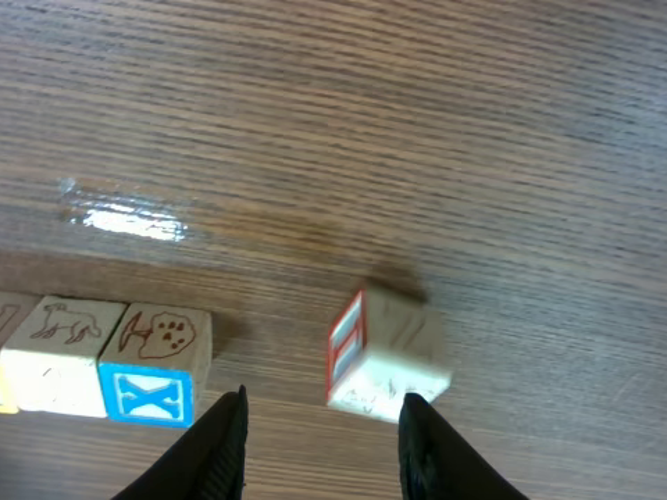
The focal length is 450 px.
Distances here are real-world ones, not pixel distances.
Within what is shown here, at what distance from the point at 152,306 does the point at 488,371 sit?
135 millimetres

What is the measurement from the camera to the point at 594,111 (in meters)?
0.128

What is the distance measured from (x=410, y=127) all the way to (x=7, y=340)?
0.143 metres

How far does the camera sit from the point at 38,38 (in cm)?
11.6

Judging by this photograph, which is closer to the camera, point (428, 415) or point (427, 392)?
point (428, 415)

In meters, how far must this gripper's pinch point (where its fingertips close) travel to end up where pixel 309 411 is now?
0.111

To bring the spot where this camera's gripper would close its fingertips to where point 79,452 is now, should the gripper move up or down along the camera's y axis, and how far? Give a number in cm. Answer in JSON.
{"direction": "down", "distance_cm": 6.4}

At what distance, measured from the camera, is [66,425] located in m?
0.204

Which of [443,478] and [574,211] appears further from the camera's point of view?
[574,211]

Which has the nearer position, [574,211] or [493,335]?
[574,211]

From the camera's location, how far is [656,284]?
6.39 inches

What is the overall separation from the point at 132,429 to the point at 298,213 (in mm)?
140

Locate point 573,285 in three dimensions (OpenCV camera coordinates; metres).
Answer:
(0.086, 0.013, 0.162)

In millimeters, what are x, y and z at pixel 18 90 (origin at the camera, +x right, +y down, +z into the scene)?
(-88, -44, 123)

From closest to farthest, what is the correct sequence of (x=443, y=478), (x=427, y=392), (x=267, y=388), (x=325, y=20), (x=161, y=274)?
(x=443, y=478)
(x=325, y=20)
(x=427, y=392)
(x=161, y=274)
(x=267, y=388)

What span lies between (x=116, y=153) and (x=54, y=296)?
0.215 ft

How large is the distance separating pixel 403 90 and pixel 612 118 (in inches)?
2.40

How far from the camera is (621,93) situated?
126 millimetres

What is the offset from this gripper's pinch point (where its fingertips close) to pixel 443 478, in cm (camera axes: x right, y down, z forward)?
(1.8, -0.2, -3.1)

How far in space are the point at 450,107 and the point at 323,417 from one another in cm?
14.2

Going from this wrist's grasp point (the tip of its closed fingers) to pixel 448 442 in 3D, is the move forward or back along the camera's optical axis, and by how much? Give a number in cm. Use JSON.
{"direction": "back", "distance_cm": 2.4}

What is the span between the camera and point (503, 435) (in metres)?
0.210

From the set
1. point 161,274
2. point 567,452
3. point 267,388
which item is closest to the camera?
point 161,274

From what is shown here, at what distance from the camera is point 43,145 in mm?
131

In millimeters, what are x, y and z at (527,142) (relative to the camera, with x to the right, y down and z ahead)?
(57, -32, 133)

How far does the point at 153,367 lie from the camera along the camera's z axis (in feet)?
0.466

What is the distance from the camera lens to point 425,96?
12.5 cm
